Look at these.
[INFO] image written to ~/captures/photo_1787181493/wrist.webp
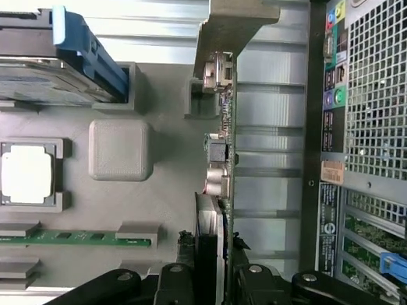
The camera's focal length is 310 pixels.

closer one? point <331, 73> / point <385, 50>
point <385, 50>
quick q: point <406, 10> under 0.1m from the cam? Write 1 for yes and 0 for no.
0
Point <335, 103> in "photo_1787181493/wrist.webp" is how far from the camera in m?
about 0.254m
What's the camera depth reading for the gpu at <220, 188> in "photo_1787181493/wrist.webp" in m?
about 0.143m
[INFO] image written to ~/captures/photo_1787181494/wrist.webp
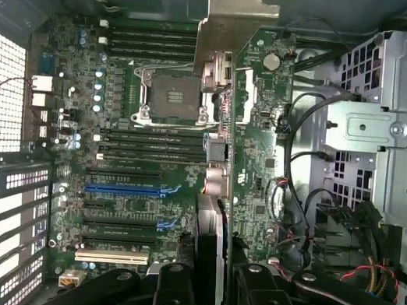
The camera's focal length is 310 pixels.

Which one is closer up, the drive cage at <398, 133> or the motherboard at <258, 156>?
the drive cage
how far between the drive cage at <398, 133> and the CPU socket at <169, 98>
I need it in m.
about 0.246m
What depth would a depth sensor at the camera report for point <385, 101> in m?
about 0.303m
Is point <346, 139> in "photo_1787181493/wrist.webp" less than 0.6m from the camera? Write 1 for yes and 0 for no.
1
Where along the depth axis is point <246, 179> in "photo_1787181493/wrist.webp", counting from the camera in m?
about 0.291m
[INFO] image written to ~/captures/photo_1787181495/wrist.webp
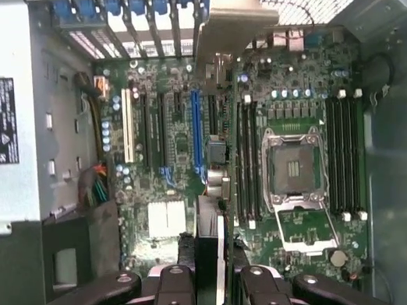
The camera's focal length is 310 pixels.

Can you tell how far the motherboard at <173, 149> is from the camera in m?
about 0.371m
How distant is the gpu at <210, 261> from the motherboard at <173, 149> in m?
about 0.257m
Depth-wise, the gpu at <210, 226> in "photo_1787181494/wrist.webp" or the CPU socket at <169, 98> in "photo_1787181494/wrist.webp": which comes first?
the gpu
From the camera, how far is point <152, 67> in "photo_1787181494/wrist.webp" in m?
about 0.366m
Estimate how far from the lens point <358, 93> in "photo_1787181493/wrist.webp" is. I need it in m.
about 0.221m
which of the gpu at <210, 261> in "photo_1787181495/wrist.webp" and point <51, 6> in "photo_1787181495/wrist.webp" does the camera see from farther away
point <51, 6> in "photo_1787181495/wrist.webp"
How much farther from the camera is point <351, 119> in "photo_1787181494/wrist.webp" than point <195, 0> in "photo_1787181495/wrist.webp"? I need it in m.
0.044m
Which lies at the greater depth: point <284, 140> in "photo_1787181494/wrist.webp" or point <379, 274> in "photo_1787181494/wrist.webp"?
point <284, 140> in "photo_1787181494/wrist.webp"
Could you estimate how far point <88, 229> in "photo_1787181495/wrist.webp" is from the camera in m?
about 0.255m
